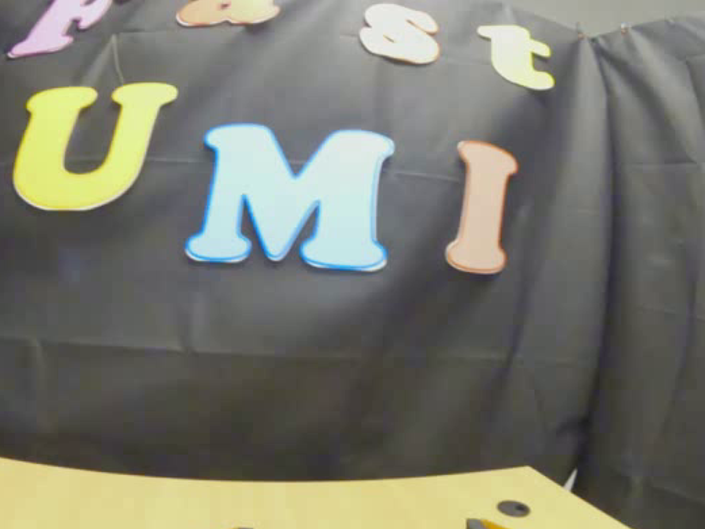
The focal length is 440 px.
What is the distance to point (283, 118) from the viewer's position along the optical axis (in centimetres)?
91.3

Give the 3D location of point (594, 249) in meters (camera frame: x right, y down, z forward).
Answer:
(0.578, -0.065, 0.930)

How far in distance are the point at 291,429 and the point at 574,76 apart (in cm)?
133.3

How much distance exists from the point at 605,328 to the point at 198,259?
0.938 metres

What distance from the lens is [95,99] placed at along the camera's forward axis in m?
0.807

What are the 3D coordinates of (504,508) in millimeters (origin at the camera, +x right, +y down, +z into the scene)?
(271, 473, 612)

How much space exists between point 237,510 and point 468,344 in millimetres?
648

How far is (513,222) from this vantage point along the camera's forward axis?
1014 mm

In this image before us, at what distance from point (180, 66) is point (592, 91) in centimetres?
108.3

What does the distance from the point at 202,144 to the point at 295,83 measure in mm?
268

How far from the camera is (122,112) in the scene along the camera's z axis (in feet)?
2.696

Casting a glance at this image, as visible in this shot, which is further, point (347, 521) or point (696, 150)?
point (696, 150)

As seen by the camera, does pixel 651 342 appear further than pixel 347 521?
Yes

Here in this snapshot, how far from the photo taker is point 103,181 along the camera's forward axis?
0.806 m

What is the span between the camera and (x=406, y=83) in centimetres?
99.2

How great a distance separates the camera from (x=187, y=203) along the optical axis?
2.805ft

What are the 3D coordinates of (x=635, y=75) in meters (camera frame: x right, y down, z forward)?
(0.824, -0.707, 0.988)

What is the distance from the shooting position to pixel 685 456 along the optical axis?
0.702 m

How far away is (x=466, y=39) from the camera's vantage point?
42.04 inches

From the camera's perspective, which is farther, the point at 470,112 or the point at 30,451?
the point at 470,112

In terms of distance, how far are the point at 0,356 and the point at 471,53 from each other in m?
1.449
